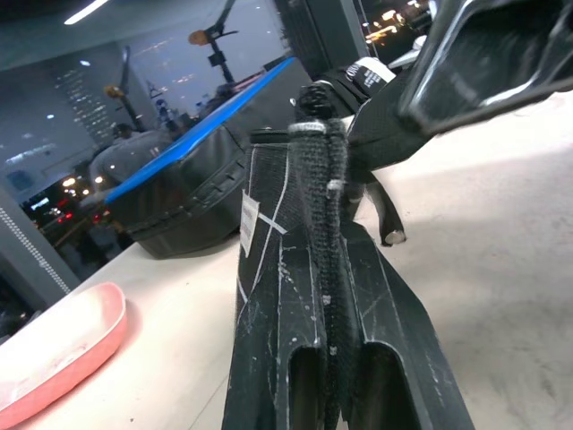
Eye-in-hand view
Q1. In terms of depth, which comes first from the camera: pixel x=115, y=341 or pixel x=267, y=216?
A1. Pixel x=267, y=216.

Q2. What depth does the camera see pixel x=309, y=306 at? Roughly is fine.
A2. 6 cm.

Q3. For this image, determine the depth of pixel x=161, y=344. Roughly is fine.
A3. 30 cm.

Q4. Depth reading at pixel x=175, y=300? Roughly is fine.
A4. 36 cm.

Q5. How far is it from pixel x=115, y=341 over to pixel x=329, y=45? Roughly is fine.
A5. 90 cm.

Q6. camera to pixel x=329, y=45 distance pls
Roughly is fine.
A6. 95 cm.

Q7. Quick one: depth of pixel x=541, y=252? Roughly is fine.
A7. 20 cm.

